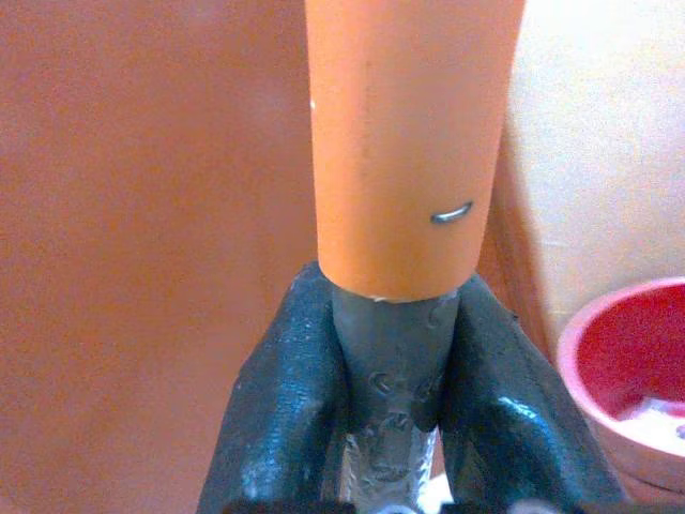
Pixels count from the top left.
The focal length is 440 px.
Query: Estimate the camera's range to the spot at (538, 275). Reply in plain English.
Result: The spot at (538, 275) sits about 0.665 meters away.
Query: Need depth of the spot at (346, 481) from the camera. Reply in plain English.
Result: It's roughly 0.090 meters from the lens.
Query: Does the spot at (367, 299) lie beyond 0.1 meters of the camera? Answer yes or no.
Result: no
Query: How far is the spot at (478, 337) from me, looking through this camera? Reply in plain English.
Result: It's about 0.067 meters away.
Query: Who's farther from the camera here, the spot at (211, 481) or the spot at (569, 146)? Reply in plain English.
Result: The spot at (569, 146) is deeper.
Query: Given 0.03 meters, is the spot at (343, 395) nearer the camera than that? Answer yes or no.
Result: no
